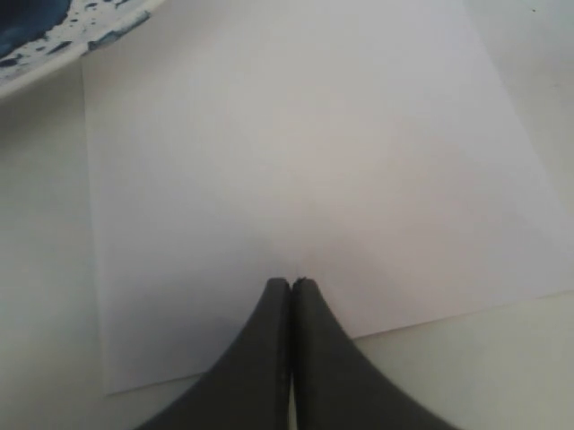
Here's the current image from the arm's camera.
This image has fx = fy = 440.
point-to-point distance the white paper at (296, 161)–the spot at pixel (389, 38) - 4 in
nearer item, the spot at pixel (134, 89) vs the spot at pixel (389, 38) - the spot at pixel (134, 89)
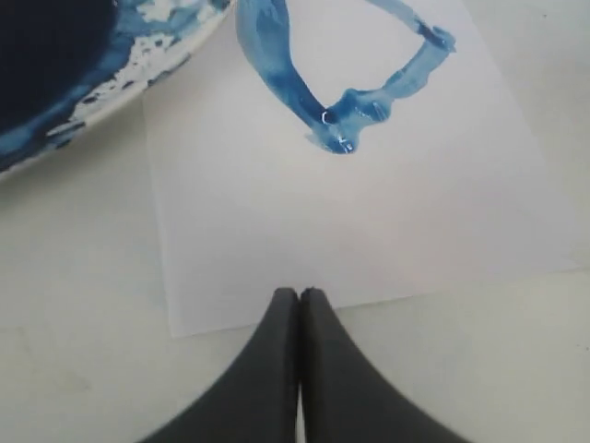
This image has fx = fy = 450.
point-to-point distance the spot at pixel (342, 30)–the spot at pixel (382, 340) - 6 in
nearer item, the large white paper sheet at (369, 240) vs the spot at pixel (342, 30) - the large white paper sheet at (369, 240)
